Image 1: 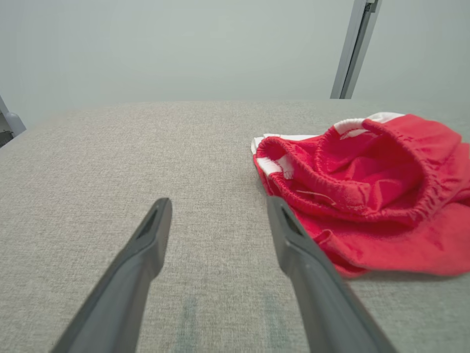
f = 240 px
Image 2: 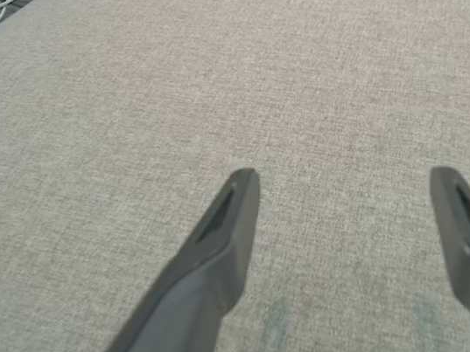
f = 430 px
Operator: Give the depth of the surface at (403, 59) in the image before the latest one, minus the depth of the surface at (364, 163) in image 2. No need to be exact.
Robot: 49 centimeters
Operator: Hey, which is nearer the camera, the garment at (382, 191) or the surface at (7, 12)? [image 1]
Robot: The garment at (382, 191)
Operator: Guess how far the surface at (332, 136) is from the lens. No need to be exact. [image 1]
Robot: Approximately 20 centimeters
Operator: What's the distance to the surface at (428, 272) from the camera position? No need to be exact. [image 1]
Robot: Approximately 14 centimeters
